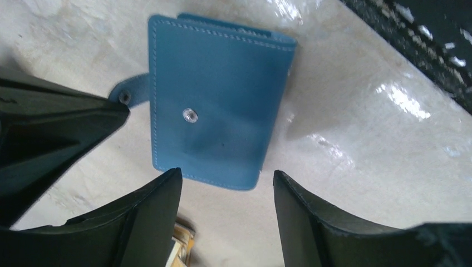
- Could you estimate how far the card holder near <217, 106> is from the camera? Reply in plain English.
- The depth of the card holder near <217, 106> is 5.4 inches.
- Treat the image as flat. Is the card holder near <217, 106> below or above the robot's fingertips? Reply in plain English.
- The card holder near <217, 106> appears above the robot's fingertips in the image.
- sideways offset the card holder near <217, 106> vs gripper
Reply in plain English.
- The horizontal offset in the image from the tool tip to the card holder near <217, 106> is 0.2 inches to the left.
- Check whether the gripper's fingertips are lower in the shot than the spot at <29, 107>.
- Yes.
